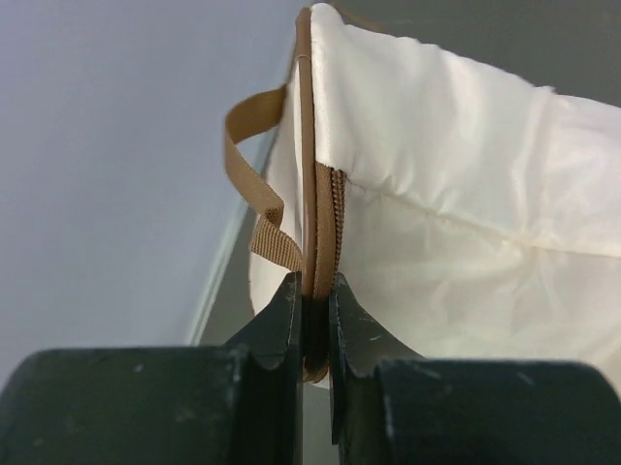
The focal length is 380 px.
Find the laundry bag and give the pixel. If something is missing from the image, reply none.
x=456, y=184

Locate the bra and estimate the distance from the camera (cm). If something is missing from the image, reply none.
none

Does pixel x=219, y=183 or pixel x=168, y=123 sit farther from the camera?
pixel x=219, y=183

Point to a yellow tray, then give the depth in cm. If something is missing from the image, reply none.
none

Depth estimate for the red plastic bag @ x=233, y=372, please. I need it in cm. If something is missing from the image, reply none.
none

